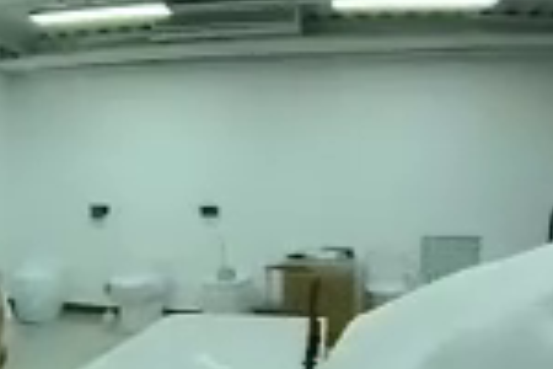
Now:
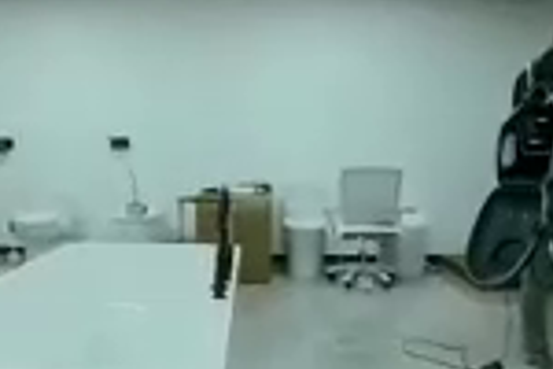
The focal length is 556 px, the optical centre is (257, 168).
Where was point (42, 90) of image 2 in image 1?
[137, 159]
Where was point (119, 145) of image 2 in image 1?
[209, 213]
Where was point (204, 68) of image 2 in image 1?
[289, 139]
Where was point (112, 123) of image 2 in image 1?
[202, 191]
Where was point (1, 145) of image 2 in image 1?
[98, 211]
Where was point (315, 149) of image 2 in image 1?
[396, 213]
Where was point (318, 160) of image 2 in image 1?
[400, 225]
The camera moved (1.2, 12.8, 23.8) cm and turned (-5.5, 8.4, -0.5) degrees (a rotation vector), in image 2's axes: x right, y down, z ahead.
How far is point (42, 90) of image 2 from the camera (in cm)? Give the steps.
Same point in image 1: (137, 159)
Lens distortion: too large to triangulate
Depth ≈ 493.6 cm
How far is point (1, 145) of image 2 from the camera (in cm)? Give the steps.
Same point in image 1: (98, 211)
Lens distortion: too large to triangulate
Depth ≈ 495.7 cm
